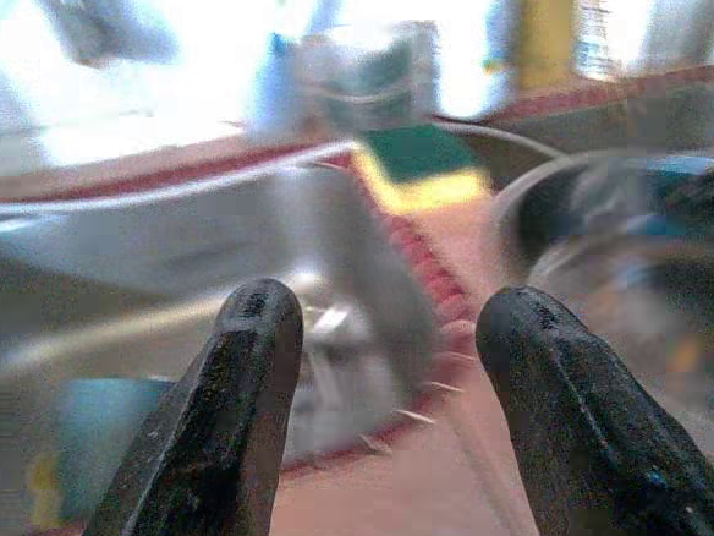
Compare the depth of point (563, 318) and point (596, 119). Which is farther? Return JSON.
Answer:
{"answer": "point (596, 119)"}
Please report the distance between the lens and point (263, 529). Answer in cm. Return JSON.
Answer:
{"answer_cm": 7.4}
Tell me how far into the scene point (234, 15) sits, measured from the camera. Answer in cm. Return JSON.
Answer:
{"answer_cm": 45.3}
How far does the camera sit from point (86, 447) (cm)? Return JSON.
Answer:
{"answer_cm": 29.3}
Tell me whether point (426, 195) is closer to the camera than point (14, 129). Return JSON.
Answer:
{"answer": true}
Point (14, 129) to point (263, 529), how far (cm)? Return JSON.
Answer:
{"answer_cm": 52.1}
what is distance between point (86, 447) and point (234, 15)
Answer in cm. Return JSON.
Answer:
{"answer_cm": 37.8}
